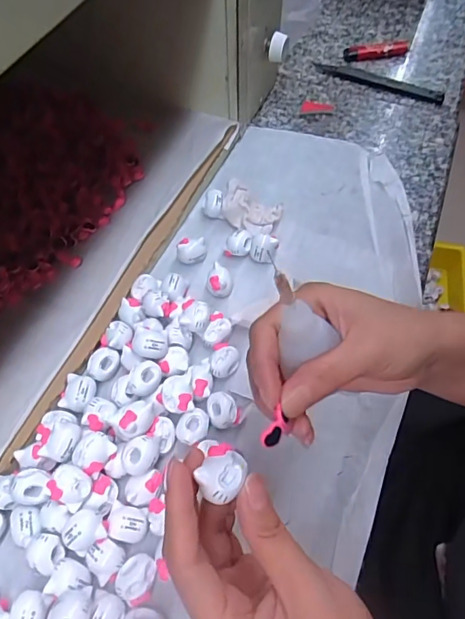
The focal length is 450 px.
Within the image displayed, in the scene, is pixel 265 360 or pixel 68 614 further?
pixel 68 614

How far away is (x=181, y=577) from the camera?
17.8 centimetres

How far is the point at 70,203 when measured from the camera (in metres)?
0.410

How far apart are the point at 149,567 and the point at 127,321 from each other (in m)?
0.169

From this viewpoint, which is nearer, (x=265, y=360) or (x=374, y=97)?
(x=265, y=360)

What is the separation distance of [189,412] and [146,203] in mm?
206

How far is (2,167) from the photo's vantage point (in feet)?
1.375

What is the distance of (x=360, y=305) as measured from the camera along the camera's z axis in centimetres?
23.9

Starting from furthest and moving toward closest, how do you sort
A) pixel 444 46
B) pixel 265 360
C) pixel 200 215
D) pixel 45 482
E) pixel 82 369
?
pixel 444 46 → pixel 200 215 → pixel 82 369 → pixel 45 482 → pixel 265 360

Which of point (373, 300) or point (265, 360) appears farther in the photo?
point (373, 300)

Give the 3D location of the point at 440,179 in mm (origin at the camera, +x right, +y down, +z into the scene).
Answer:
(212, -134, 466)

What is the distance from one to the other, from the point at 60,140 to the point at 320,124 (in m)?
0.279

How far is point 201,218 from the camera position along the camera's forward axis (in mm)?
427

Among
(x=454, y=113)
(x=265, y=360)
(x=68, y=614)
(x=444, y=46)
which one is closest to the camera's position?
(x=265, y=360)

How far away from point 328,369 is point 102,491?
17.2 centimetres

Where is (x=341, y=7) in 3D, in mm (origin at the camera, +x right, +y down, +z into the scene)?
(163, -451, 678)

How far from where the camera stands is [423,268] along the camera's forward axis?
1.335 feet

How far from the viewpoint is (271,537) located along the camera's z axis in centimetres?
19.4

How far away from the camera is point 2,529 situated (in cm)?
28.3

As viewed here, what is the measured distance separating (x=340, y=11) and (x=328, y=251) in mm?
475

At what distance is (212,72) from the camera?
1.410 feet

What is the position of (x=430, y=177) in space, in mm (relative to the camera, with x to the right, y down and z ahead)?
(204, -136, 469)

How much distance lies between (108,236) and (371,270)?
0.765 feet
